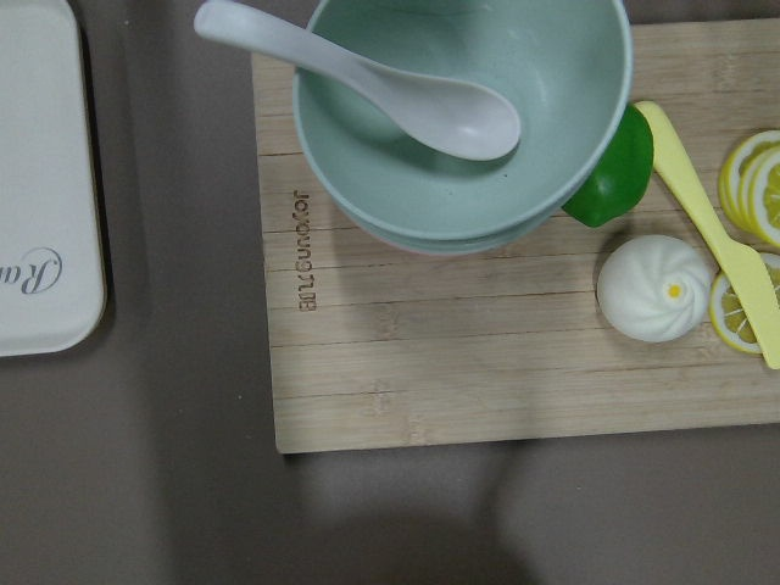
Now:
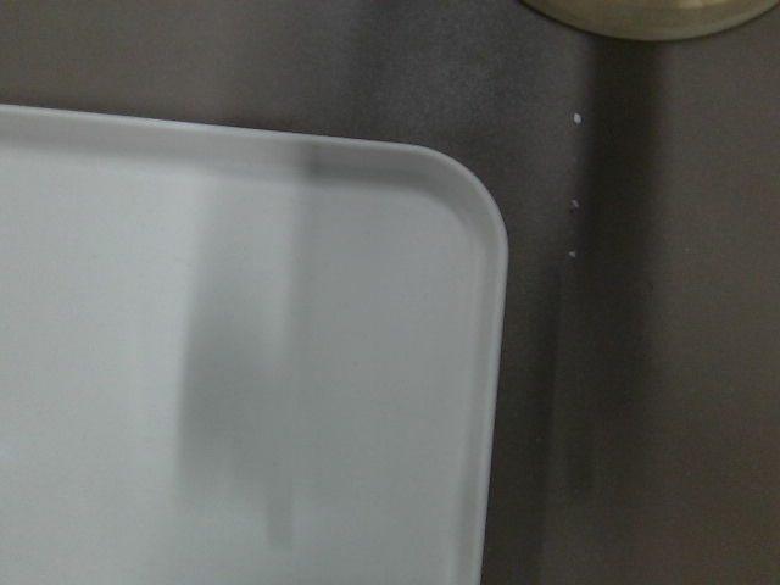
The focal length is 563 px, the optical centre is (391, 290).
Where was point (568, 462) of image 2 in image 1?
[142, 133]
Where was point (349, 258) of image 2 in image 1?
[7, 49]
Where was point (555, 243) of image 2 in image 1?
[116, 18]
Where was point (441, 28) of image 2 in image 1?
out of view
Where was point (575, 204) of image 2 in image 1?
out of view
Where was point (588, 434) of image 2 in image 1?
[149, 116]
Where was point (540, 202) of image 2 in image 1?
out of view
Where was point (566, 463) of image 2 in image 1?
[140, 134]
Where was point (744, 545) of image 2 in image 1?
[238, 157]
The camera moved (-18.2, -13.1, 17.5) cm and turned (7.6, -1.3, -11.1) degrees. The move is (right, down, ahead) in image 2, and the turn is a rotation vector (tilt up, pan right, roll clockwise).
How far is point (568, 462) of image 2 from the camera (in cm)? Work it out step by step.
Same point in image 1: (142, 133)
Lens distortion: small
Corrected for the turn = (142, 133) rotated by (-7.6, 1.3, 11.1) degrees = (191, 170)
Parallax in x = 191 - 568 = -377 px
Pixels from centre = 191 - 391 = -200 px
Depth = (focal length · move right - pixels from centre · move ahead) / parallax = (563 · (-18.2) - (-200) · 17.5) / (-377) = (-10246.6 - (-3500)) / (-377) = -6746.6 / (-377) = 17.9 cm
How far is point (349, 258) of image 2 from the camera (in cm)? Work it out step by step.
Same point in image 1: (7, 49)
Lens distortion: small
Corrected for the turn = (7, 49) rotated by (-7.6, 1.3, 11.1) degrees = (88, 73)
Parallax in x = 88 - 349 = -261 px
Pixels from centre = 88 - 391 = -303 px
Depth = (focal length · move right - pixels from centre · move ahead) / parallax = (563 · (-18.2) - (-303) · 17.5) / (-261) = (-10246.6 - (-5302.5)) / (-261) = -4944.1 / (-261) = 18.9 cm
